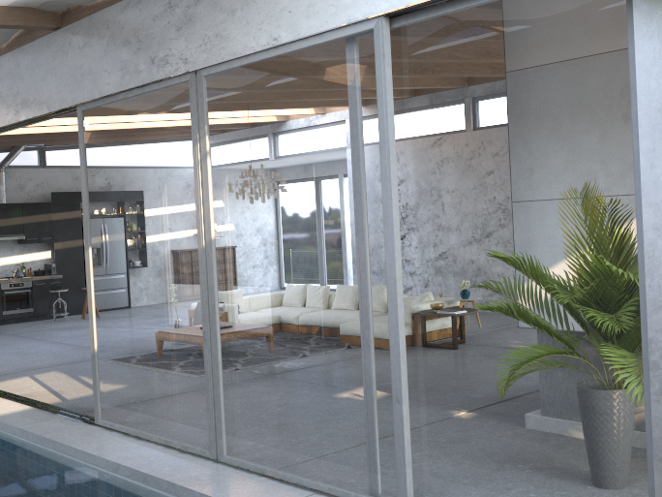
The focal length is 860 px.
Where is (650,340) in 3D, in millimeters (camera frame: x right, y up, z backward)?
(1335, -384, -3565)

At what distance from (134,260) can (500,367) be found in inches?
138

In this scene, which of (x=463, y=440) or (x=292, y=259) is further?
(x=292, y=259)

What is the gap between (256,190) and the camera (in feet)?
18.2

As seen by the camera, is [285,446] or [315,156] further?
[285,446]

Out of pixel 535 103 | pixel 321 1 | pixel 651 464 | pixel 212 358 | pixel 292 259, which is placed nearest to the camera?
pixel 651 464

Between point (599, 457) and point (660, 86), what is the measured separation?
1.67 m

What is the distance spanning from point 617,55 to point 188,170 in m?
3.33

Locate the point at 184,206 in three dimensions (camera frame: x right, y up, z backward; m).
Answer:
(-1.05, 0.30, -6.19)

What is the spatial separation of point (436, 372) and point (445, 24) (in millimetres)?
1826

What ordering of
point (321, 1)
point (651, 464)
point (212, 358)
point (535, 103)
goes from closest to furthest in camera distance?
point (651, 464) < point (535, 103) < point (321, 1) < point (212, 358)

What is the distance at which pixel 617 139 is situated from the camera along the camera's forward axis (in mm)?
3721

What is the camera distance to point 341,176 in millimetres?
4935

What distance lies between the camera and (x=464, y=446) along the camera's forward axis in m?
4.48

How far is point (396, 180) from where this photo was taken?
466cm

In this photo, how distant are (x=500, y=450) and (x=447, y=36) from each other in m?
2.12

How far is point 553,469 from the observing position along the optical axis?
4.08 meters

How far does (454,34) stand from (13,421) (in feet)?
18.1

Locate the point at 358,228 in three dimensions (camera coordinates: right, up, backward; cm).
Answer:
(16, 12, -485)

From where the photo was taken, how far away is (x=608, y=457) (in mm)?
3855

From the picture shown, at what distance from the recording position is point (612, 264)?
3.78 meters

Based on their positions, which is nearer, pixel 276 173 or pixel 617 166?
pixel 617 166

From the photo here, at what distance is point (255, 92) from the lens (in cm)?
548
